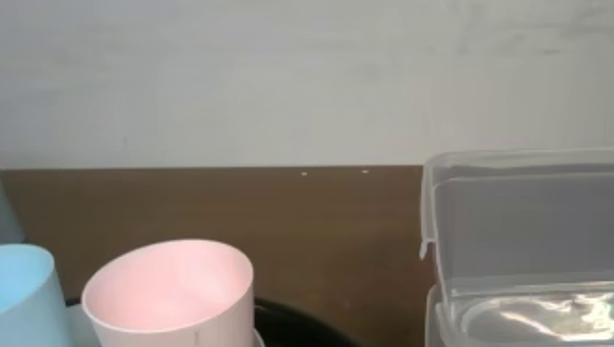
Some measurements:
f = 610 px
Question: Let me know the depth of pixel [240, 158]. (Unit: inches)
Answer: 26.5 in.

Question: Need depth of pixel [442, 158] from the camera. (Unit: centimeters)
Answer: 35.7 cm.

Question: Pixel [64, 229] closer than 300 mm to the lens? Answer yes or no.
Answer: No.

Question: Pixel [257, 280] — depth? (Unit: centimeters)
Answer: 46.1 cm.

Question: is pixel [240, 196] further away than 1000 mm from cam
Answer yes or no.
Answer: No.

